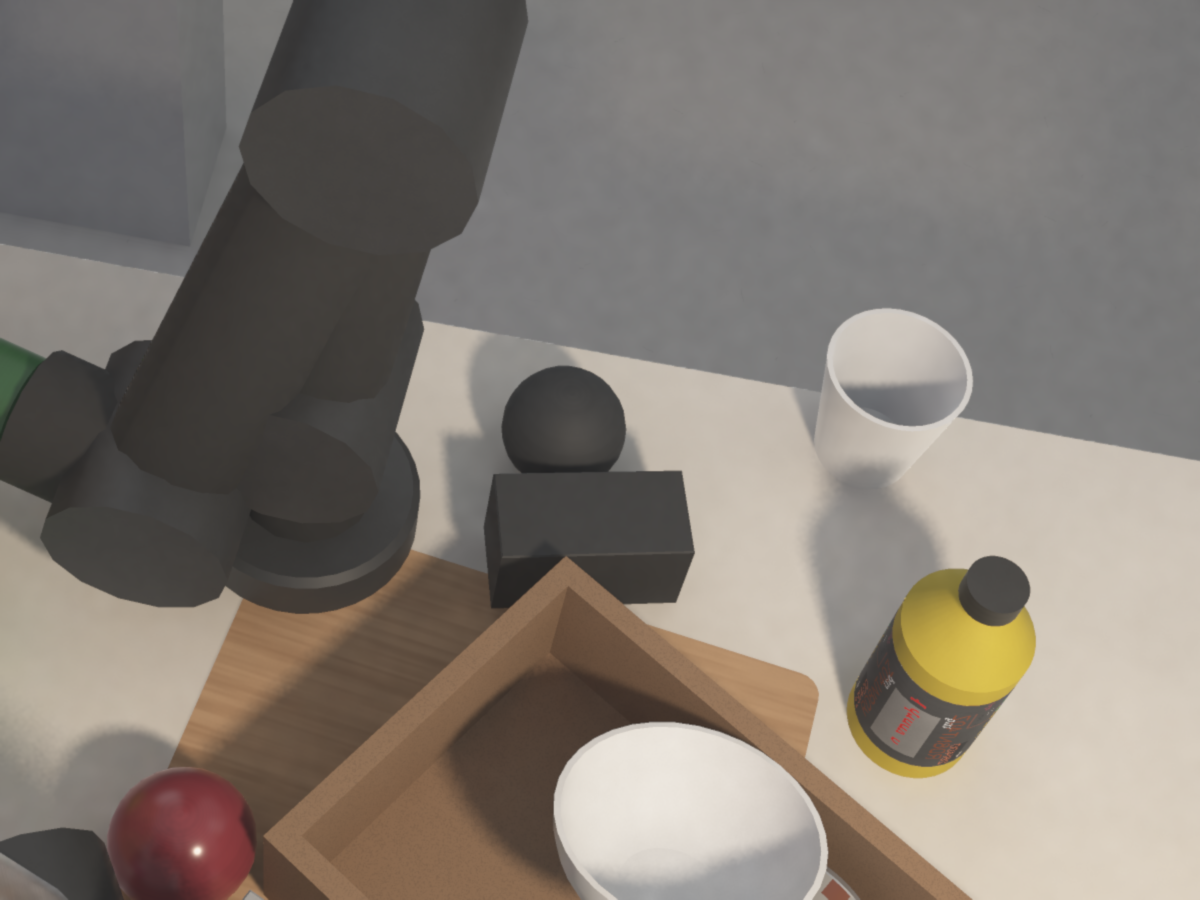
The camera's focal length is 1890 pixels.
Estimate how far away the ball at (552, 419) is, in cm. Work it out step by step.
Actual span ≈ 6.4 cm
Opposite edges: (502, 419), (624, 419)
Apparent span = 624 - 502 = 122 px
Depth = focal length · actual span / apparent span = 1890 · 6.4 / 122 = 99.1 cm
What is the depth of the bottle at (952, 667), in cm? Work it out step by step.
Actual span ≈ 6.4 cm
Opposite edges: (888, 625), (1003, 702)
Apparent span = √((1003 - 888)² + (702 - 625)²) = 138 px
Depth = focal length · actual span / apparent span = 1890 · 6.4 / 138 = 87.7 cm
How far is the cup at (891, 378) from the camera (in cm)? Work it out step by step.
Actual span ≈ 9.8 cm
Opposite edges: (819, 457), (940, 326)
Apparent span = √((940 - 819)² + (457 - 326)²) = 178 px
Depth = focal length · actual span / apparent span = 1890 · 9.8 / 178 = 104.1 cm
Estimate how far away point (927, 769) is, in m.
0.960
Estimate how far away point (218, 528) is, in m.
0.874
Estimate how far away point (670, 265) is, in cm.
235.5
